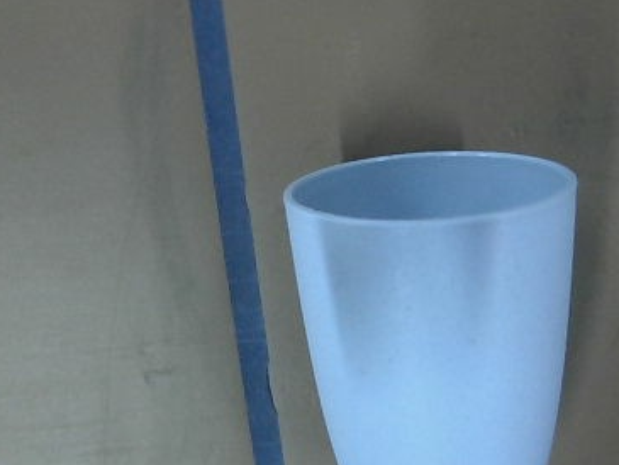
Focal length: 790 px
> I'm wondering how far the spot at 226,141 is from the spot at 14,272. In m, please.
0.08
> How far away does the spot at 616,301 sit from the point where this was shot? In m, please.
0.26
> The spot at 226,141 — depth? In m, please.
0.25
